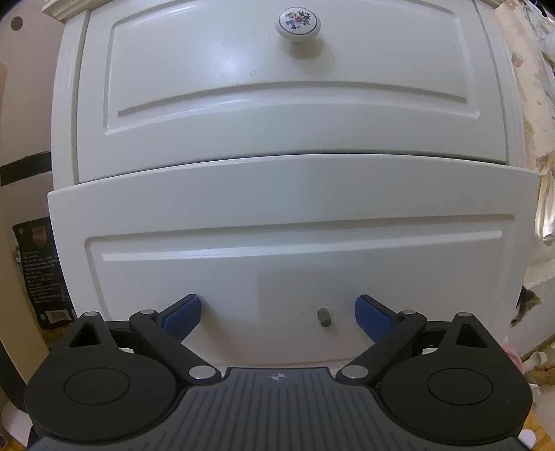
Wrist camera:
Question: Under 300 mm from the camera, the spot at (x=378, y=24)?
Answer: Yes

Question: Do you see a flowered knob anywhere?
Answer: Yes

